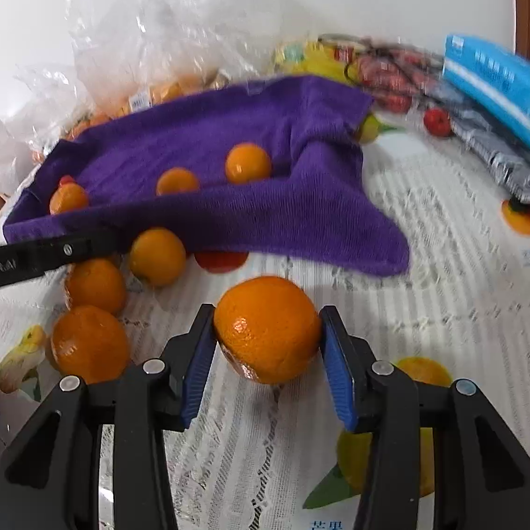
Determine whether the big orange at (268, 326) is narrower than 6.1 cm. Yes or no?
yes
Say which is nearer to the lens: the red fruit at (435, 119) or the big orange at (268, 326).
the big orange
